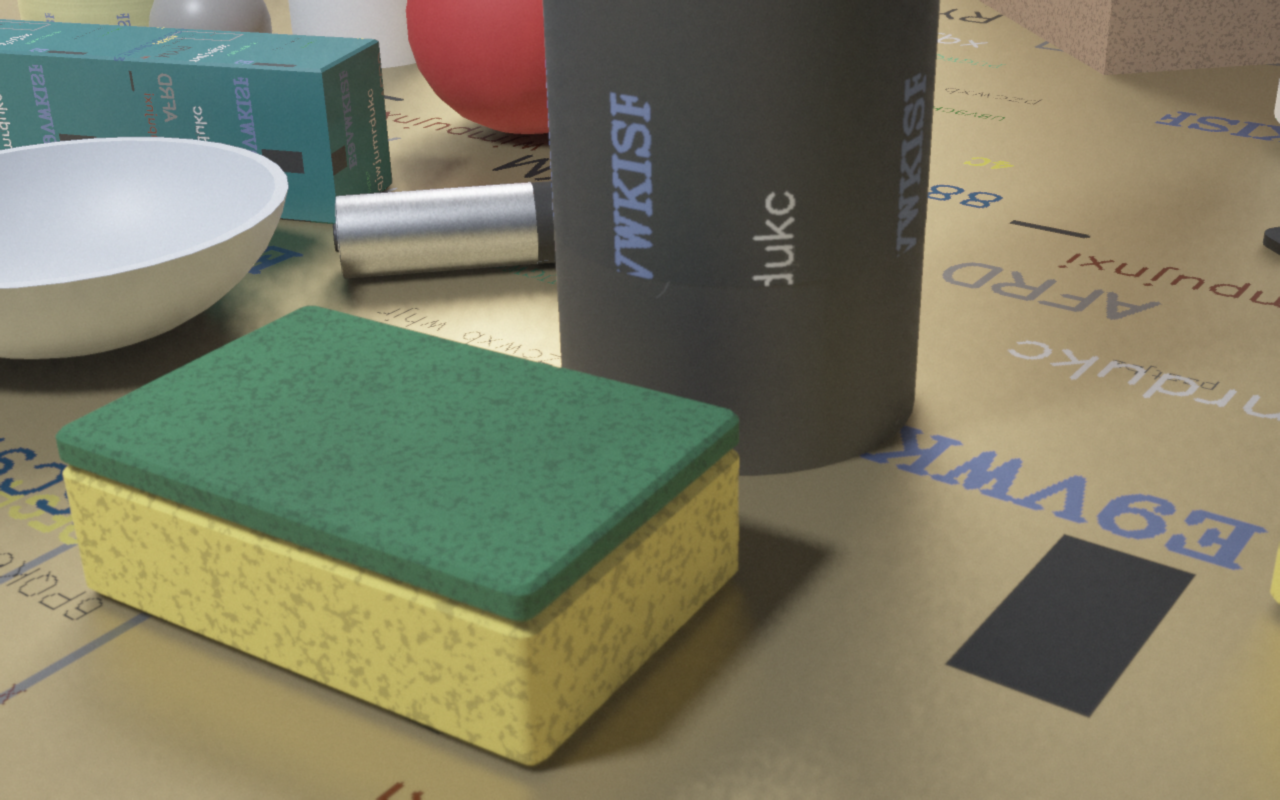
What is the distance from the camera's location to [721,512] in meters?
0.262

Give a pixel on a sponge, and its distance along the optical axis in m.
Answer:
[412,519], 0.232 m

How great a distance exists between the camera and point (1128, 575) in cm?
27.3

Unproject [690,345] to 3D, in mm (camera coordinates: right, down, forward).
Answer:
(10, -10, 297)

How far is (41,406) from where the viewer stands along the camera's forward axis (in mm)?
342

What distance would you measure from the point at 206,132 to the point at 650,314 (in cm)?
19.7

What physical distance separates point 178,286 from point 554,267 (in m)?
0.102

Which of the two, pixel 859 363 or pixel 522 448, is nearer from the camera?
pixel 522 448

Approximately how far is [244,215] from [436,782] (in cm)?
21.2

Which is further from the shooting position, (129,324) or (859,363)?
(129,324)

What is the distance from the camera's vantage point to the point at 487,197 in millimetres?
398

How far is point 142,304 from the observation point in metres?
0.342

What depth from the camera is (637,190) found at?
0.287 metres

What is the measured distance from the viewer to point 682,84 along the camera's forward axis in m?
0.274

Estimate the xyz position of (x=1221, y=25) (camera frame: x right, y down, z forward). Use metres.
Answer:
(0.208, -0.134, 0.564)

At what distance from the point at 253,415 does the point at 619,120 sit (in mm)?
83

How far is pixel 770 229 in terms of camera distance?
285 millimetres
